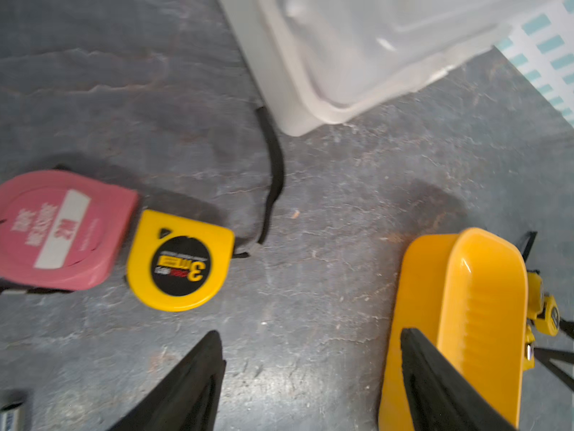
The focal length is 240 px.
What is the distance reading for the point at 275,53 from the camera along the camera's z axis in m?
0.153

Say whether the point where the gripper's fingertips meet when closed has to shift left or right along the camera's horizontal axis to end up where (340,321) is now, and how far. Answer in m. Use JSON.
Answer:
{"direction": "right", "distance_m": 0.044}

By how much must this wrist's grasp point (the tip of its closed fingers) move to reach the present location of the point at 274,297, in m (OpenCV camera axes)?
(-0.019, 0.018, 0.114)

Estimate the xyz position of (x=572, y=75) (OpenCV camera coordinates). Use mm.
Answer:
(566, -260, 417)

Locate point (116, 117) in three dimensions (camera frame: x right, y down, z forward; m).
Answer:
(-0.112, -0.061, 0.169)

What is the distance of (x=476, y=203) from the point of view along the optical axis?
33.5 centimetres

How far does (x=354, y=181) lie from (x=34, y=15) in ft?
0.822

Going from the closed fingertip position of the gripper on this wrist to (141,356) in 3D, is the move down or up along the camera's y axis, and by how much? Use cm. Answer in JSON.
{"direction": "down", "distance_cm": 4.0}

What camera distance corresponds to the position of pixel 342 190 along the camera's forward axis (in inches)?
9.39

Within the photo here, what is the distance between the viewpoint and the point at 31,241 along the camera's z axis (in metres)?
0.138

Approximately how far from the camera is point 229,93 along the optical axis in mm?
197

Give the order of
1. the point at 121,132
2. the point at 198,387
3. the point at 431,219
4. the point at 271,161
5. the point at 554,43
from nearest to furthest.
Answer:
the point at 198,387 → the point at 121,132 → the point at 271,161 → the point at 431,219 → the point at 554,43

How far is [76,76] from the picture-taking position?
162mm

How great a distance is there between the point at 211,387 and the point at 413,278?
21.3 cm

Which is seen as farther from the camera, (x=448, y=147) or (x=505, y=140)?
(x=505, y=140)

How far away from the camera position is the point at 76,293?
0.531 feet

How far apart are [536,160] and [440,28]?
513mm

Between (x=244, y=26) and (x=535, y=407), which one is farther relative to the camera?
(x=535, y=407)

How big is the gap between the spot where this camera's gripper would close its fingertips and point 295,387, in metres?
0.152

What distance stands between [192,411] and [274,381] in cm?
14.6

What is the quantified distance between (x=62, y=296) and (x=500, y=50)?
0.672m

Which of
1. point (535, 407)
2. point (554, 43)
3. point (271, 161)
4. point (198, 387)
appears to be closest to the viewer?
point (198, 387)

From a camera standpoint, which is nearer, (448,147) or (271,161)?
(271,161)

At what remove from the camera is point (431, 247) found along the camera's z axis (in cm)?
23.1

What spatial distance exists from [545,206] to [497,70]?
27.6 centimetres

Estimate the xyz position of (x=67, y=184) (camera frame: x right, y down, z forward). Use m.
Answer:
(-0.119, -0.016, 0.144)

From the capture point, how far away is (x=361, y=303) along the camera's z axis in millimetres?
246
